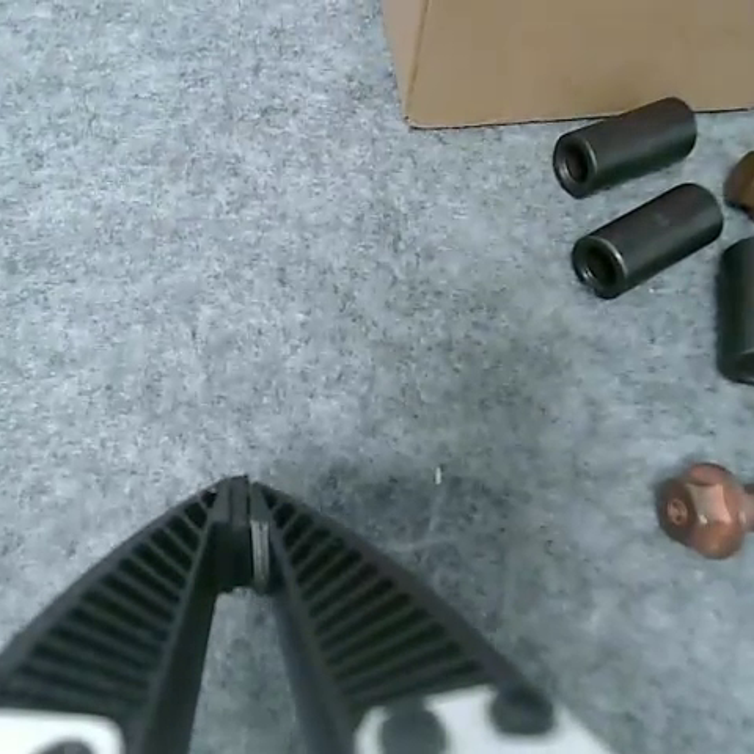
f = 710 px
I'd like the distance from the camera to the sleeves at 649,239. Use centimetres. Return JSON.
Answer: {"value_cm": 17.9}
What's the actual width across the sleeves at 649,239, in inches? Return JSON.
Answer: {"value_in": 0.7}
